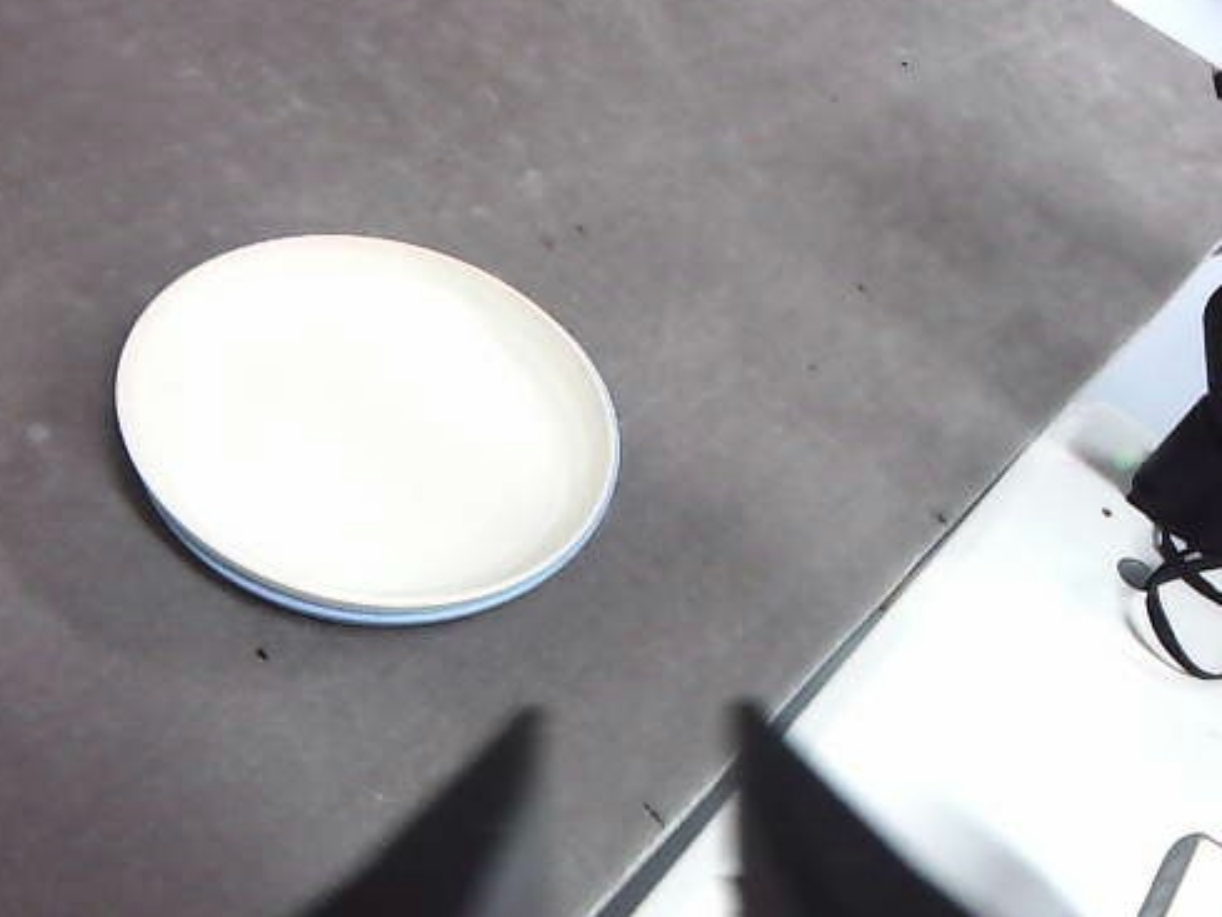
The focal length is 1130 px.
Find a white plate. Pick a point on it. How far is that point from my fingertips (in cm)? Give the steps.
Where the fingertips would meet: at (649, 735), depth ≈ 12.3 cm
White plate: at (363, 426), depth ≈ 49.9 cm
Forward = object depth − fingertip depth = 49.9 − 12.3 = 37.6 cm
Right of the fingertips ≈ -12.3 cm
Down from the fingertips ≈ -4.6 cm
Distance = √(forward² + right² + down²) = √(37.6² + (-12.3)² + (-4.6)²) = 39.8 cm
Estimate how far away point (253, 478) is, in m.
0.473
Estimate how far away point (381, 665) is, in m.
0.438
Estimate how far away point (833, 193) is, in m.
0.706
